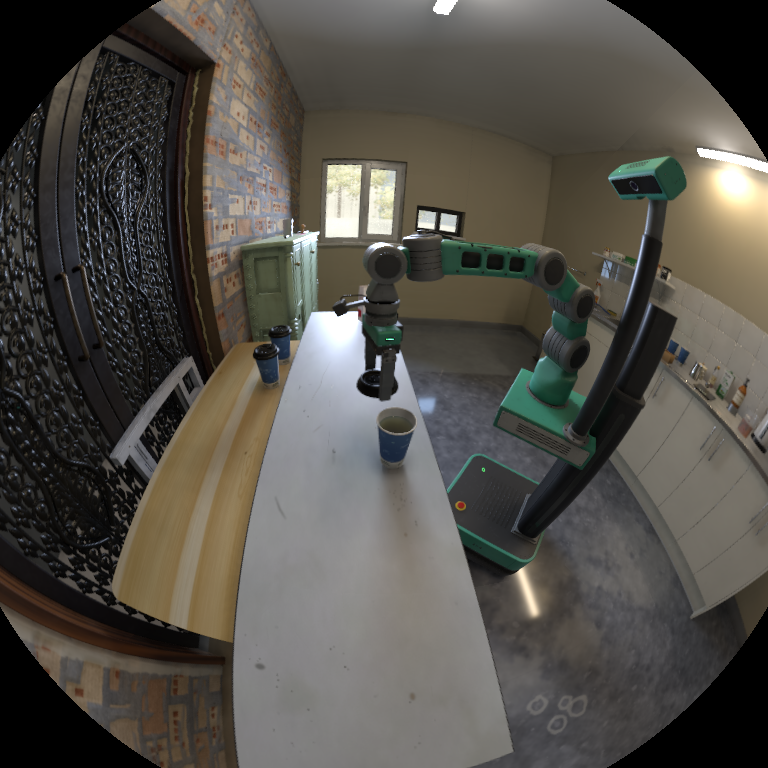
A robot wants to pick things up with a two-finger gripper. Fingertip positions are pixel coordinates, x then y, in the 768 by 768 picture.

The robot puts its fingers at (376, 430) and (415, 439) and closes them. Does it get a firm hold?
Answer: Yes

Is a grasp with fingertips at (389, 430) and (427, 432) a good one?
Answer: No

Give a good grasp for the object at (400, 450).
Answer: [[375, 439], [414, 441]]

